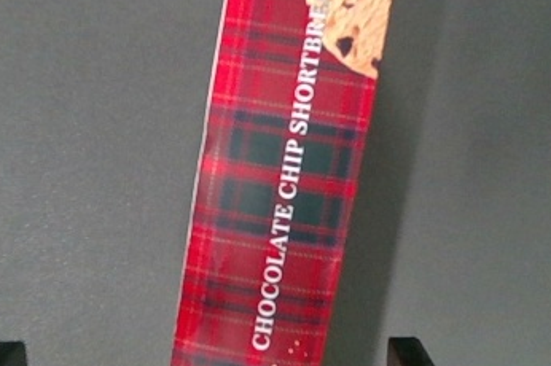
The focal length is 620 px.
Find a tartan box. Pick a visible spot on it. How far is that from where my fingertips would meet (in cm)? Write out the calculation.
Where the fingertips would meet: at (202, 341), depth ≈ 16.3 cm
Tartan box: at (287, 120), depth ≈ 14.8 cm
Forward = object depth − fingertip depth = 14.8 − 16.3 = -1.5 cm
Right of the fingertips ≈ 2.2 cm
Down from the fingertips ≈ -5.8 cm
Straight-line distance = √(forward² + right² + down²) = √((-1.5)² + 2.2² + (-5.8)²) = 6.4 cm
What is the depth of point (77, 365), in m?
0.24
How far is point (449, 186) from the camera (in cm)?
23.0
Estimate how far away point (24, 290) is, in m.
0.23
